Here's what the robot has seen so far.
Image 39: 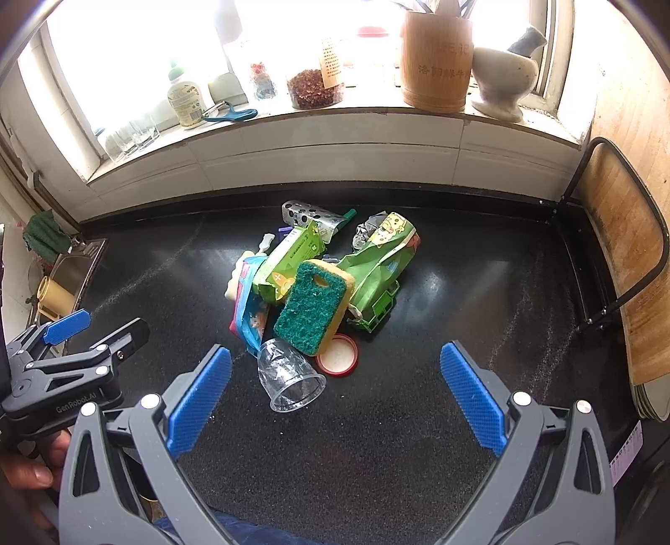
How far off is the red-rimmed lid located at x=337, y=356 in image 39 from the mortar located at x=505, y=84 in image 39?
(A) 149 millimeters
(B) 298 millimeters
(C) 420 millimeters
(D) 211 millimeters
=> C
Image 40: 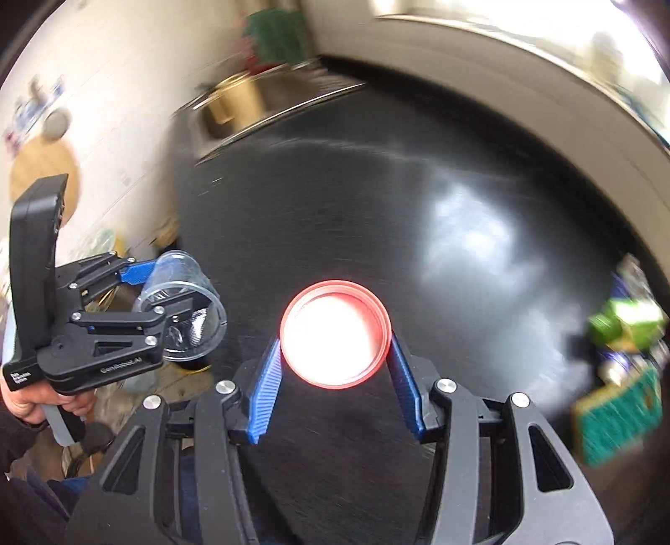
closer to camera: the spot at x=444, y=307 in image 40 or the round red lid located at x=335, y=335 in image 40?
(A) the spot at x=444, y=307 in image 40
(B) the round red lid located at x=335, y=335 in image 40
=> B
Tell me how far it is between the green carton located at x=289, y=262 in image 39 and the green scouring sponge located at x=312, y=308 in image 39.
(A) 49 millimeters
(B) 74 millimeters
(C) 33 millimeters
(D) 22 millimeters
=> B
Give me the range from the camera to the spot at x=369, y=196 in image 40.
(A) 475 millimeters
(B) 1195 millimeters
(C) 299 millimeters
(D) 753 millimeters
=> C
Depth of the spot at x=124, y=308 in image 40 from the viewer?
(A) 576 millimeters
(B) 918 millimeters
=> B
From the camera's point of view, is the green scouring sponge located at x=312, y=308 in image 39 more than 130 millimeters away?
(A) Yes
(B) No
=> A
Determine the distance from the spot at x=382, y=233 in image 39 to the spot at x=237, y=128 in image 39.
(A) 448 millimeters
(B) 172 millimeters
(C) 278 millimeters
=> C
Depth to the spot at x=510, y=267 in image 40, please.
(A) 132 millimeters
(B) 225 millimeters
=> B
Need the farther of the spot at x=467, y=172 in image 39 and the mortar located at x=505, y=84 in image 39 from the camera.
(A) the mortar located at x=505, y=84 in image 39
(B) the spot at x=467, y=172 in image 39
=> B
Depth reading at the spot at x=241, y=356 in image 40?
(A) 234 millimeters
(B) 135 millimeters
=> A
